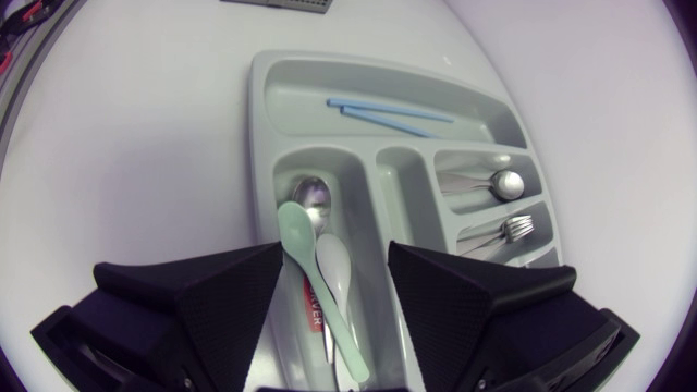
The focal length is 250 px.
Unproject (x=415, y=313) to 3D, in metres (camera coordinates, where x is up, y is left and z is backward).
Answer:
(-0.050, -0.030, -0.084)

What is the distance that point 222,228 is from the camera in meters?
0.144

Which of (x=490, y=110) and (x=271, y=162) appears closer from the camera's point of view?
(x=271, y=162)

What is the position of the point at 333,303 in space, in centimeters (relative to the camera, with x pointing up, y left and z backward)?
(-7.9, 0.3, -15.0)

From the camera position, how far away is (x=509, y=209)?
23.8 cm

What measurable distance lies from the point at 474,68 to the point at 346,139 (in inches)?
17.86

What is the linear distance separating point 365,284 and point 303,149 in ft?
0.313

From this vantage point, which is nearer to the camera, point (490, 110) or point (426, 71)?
point (426, 71)

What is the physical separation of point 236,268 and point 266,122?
0.330ft

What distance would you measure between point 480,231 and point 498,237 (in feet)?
0.126

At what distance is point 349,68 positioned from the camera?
7.63 inches

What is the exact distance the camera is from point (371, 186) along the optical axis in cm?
15.3

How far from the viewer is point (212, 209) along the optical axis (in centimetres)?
14.5

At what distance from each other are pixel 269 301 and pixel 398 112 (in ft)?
0.713

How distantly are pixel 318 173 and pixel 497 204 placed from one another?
0.247 metres

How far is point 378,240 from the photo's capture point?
0.145 meters

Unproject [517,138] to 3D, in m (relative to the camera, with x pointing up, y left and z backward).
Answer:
(0.065, -0.261, -0.288)

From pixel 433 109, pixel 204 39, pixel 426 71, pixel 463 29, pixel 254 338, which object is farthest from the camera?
pixel 463 29

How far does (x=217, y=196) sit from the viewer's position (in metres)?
0.149

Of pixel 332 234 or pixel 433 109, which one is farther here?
pixel 433 109

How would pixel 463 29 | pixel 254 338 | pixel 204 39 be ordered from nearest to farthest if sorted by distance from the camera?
pixel 254 338
pixel 204 39
pixel 463 29

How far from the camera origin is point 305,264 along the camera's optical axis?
0.151 meters

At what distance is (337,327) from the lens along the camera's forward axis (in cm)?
14.6
